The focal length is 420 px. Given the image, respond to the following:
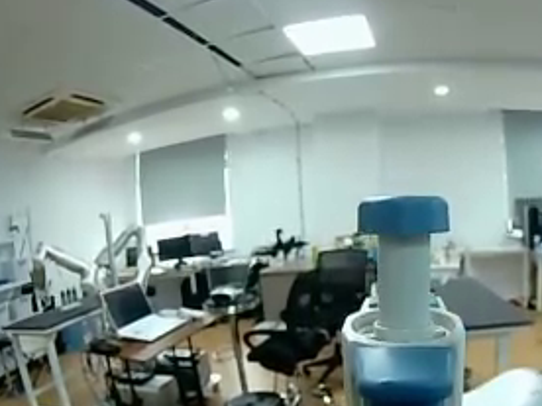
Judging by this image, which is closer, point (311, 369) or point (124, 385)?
point (124, 385)

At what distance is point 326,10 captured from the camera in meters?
2.60

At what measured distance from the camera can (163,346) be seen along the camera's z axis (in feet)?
6.41

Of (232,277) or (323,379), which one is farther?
(232,277)

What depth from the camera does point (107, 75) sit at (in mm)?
3302

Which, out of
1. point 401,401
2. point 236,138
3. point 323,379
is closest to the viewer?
point 401,401

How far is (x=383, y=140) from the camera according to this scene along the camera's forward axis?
5.04 m

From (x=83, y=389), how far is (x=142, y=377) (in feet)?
3.94

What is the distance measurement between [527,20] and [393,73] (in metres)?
1.38

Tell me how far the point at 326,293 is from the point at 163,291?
9.327ft

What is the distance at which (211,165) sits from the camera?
5942 millimetres

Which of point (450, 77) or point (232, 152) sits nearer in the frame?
point (450, 77)

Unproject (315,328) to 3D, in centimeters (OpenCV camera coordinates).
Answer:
(27.7, 81.9, 263.6)

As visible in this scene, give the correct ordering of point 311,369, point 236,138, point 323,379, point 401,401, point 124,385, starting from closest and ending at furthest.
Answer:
point 401,401 < point 124,385 < point 323,379 < point 311,369 < point 236,138

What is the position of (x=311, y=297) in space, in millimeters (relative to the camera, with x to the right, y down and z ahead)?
(309, 735, 3202)

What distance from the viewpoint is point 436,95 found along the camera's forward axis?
425.2cm

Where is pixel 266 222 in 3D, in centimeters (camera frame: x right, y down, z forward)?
(-6.5, 26.1, 565.8)

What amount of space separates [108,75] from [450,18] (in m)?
2.71

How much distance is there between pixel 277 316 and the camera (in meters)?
3.99

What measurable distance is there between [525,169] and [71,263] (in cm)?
494.0

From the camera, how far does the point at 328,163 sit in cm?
517.6

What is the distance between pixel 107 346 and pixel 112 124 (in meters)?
3.09

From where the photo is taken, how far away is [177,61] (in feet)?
10.89
